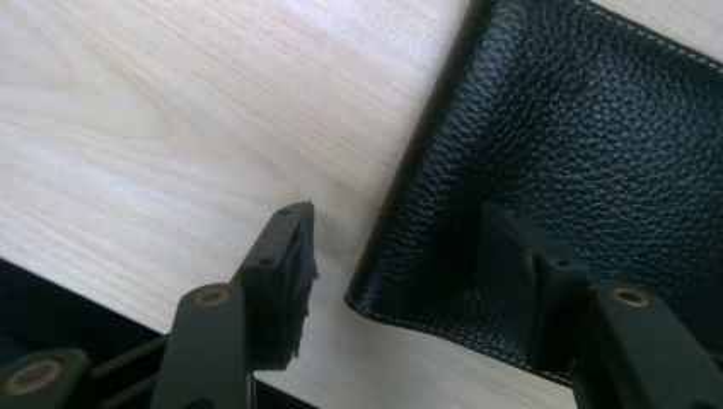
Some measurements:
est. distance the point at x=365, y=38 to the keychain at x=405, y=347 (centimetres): Keychain not found.
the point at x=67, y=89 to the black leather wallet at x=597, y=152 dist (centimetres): 16
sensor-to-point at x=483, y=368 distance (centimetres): 14
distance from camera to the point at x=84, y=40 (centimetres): 11
